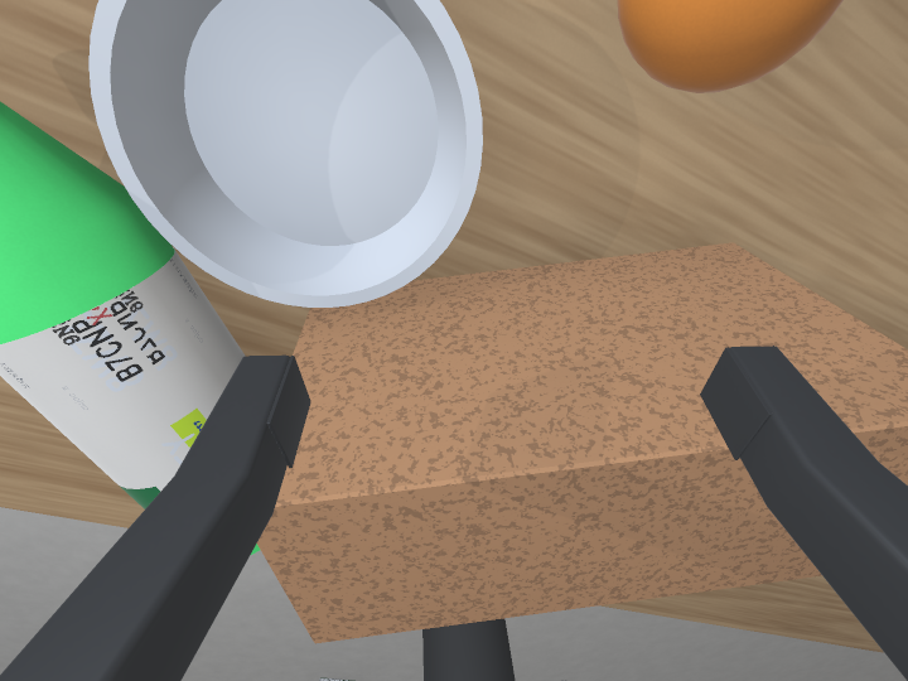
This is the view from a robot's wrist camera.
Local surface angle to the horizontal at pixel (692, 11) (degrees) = 50
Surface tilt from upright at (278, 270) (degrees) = 13
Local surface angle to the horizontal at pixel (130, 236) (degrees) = 80
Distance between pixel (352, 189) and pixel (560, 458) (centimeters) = 12.1
